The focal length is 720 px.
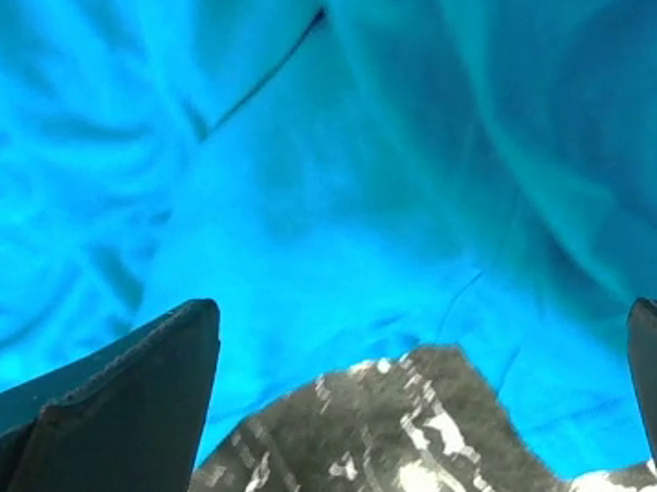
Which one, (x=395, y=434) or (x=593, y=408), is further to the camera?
(x=395, y=434)

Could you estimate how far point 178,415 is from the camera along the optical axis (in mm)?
132

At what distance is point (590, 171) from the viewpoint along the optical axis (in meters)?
0.163

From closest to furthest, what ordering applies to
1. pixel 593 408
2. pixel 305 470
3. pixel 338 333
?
pixel 593 408, pixel 338 333, pixel 305 470

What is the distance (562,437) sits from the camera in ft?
0.728

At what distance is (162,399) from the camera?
125mm

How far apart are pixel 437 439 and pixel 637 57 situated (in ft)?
0.500

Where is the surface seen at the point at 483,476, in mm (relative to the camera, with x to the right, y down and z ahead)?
(55, 82, 252)

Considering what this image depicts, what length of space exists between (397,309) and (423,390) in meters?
0.047

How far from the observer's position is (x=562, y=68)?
16.0cm

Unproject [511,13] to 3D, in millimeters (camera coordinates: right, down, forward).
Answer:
(41, -53, 158)

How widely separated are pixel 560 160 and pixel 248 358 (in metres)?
0.126

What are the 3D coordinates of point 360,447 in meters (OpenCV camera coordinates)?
(0.013, 0.075, 0.272)

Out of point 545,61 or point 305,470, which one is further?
point 305,470

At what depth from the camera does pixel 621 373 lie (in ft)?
0.601

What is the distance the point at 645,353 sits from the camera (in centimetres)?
13.4

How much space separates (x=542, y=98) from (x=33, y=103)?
0.182 metres

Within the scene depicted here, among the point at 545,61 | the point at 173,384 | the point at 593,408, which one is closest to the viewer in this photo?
the point at 173,384

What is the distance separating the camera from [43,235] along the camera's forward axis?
0.291 meters

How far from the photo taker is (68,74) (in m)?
0.250

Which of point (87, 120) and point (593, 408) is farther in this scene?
point (87, 120)

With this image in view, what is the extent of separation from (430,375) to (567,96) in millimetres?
115

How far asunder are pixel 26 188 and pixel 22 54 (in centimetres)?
5.2
